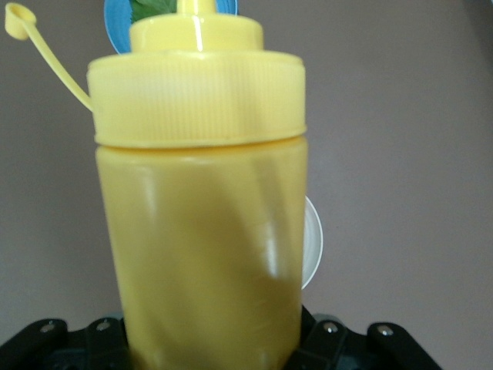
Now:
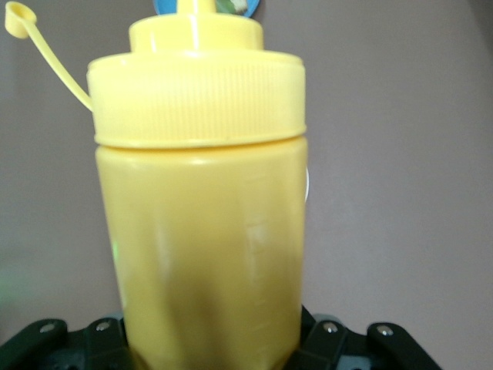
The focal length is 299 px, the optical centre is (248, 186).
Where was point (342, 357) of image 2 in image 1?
on the gripper
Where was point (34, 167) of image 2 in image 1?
[2, 248]
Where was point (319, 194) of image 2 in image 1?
[332, 238]
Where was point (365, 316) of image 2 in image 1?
hidden
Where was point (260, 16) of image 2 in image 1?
hidden
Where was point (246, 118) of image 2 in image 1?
moved
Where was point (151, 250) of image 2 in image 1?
moved
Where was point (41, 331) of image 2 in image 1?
on the gripper
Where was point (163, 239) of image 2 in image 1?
moved
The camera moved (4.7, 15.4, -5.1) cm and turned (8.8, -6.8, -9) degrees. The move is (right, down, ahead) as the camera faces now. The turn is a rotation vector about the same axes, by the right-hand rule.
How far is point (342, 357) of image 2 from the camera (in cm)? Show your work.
Match in image 1: it moves with the camera, so can't triangulate
Depth by eye ≈ 10.0 cm
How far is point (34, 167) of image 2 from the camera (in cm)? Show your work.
Match in image 1: (2, 248)
Lens distortion: small
Corrected for the turn = (2, 248) rotated by (-8.8, 6.8, 9) degrees = (40, 255)
Disparity in y = 255 − 167 = 88 px
Pixels from centre = 255 − 186 = 69 px
Depth = (focal length × move down − pixels from centre × move ahead) / disparity = (299 × 15.4 − 69 × (-5.1)) / 88 = (4604.6 − (-351.9)) / 88 = 4956.5 / 88 = 56.3 cm
